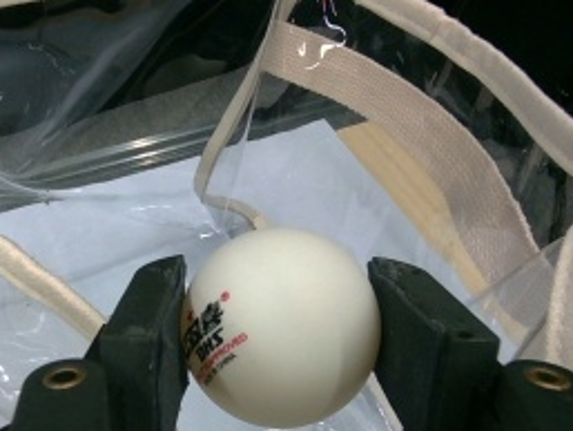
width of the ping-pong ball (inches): 1.4
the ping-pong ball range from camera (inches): 3.3
